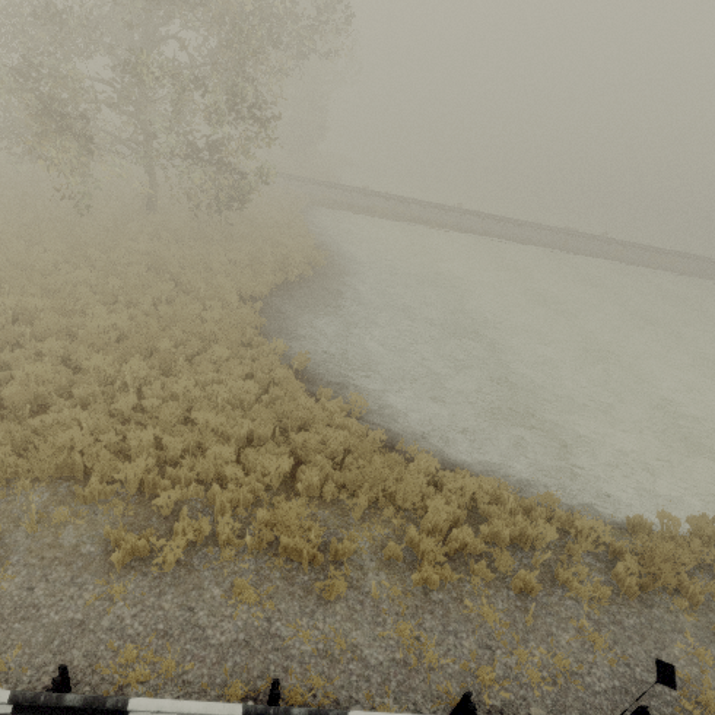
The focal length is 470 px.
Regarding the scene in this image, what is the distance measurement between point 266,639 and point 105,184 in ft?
77.2

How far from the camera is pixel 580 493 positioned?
10.4m

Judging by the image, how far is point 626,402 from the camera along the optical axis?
15617mm

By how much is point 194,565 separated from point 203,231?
52.7 ft

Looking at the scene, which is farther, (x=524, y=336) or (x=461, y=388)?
(x=524, y=336)

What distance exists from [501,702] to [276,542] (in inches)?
139

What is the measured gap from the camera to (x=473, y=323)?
18.5m

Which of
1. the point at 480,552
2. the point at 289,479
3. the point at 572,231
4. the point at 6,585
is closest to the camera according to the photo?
the point at 6,585

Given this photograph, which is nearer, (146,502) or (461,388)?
(146,502)

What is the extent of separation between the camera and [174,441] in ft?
27.1

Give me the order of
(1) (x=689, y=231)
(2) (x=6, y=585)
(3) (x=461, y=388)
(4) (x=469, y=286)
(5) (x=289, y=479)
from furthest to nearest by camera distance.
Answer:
(1) (x=689, y=231)
(4) (x=469, y=286)
(3) (x=461, y=388)
(5) (x=289, y=479)
(2) (x=6, y=585)

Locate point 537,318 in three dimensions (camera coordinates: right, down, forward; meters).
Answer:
(7.63, -1.63, 21.02)

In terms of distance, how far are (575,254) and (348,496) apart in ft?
105

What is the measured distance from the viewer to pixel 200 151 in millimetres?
17903

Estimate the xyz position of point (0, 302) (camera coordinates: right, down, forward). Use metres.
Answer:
(-8.41, -1.29, 10.31)

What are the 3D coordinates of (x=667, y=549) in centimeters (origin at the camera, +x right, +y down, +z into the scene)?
(502, 315, 802)

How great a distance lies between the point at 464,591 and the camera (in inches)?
277

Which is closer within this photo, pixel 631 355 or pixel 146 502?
pixel 146 502

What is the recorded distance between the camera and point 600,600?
7541 millimetres

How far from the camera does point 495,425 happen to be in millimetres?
12223

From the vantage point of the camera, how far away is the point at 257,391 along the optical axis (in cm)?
1027
